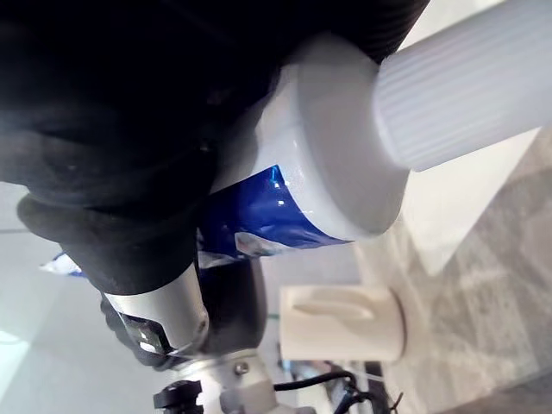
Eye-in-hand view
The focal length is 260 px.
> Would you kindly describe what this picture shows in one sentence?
A close-up, oddly angled view shows black gripper fingers around a white bottle with a blue label and a ribbed white cap, with a pale mug-like object with a handle and some robot hardware and cables in the background.
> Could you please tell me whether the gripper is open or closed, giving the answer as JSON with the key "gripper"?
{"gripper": "closed"}
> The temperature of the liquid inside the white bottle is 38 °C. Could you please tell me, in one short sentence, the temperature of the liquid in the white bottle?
The liquid in the white bottle is at 38 °C.
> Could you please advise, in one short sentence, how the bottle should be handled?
Hold it firmly but gently around the body, without squeezing hard enough to dent it or force out its contents.
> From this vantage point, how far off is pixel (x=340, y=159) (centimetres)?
About 6.2 cm
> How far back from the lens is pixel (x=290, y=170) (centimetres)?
About 6.6 cm
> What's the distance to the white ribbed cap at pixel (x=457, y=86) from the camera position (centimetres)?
About 5.2 cm
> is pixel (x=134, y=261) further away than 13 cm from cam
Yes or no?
No
